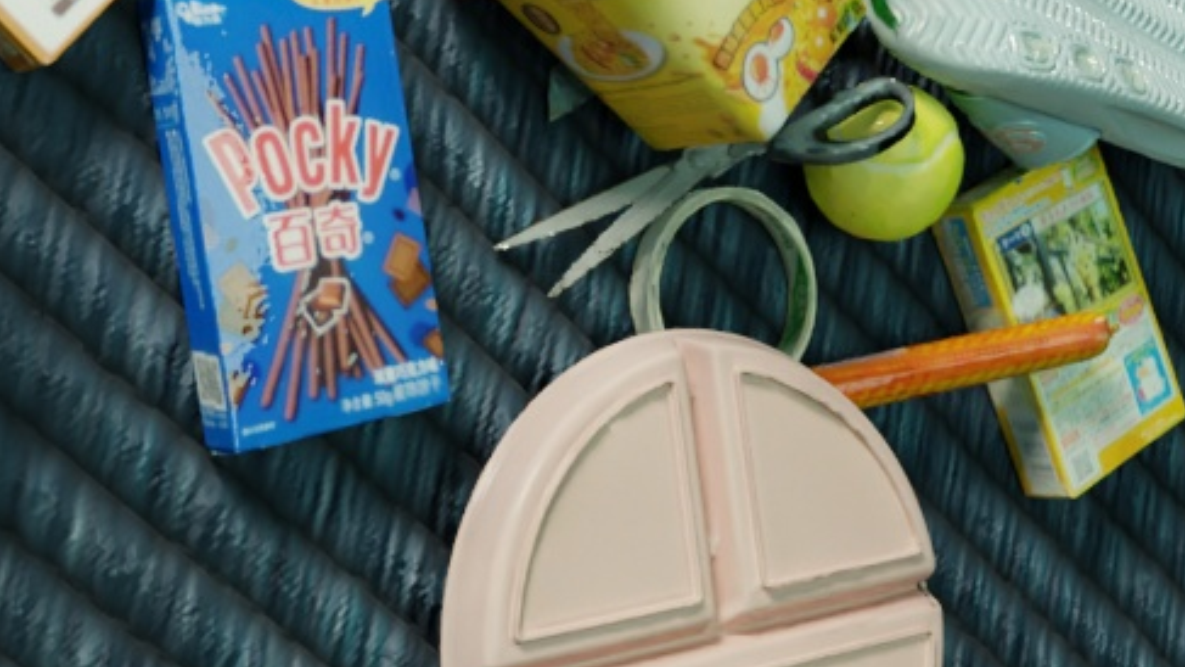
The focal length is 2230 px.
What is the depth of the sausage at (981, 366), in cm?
93.0
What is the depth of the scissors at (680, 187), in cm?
85.9
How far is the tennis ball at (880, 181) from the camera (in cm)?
91.1
